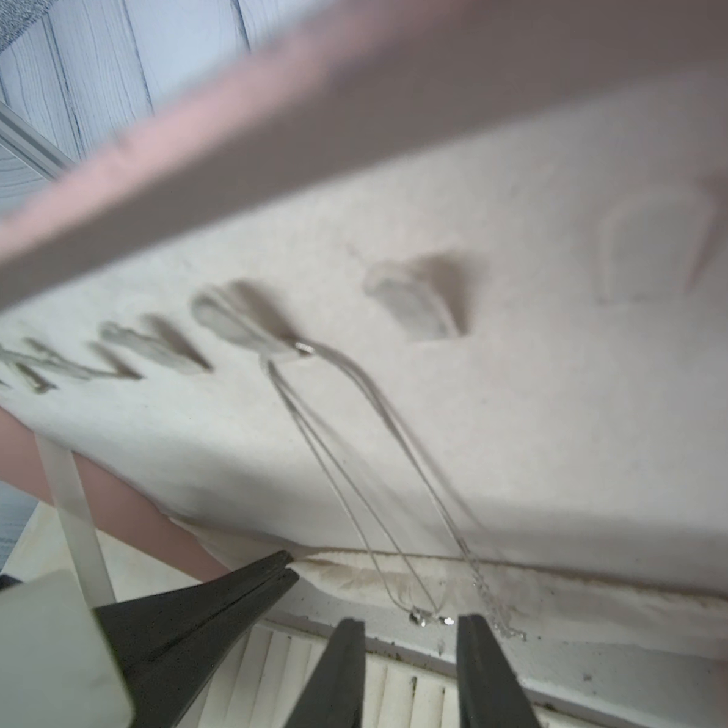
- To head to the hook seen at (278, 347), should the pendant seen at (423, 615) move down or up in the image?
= up
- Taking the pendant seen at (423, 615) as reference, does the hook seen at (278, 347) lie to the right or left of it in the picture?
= left
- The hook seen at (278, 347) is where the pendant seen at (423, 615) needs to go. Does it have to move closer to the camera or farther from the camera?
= closer
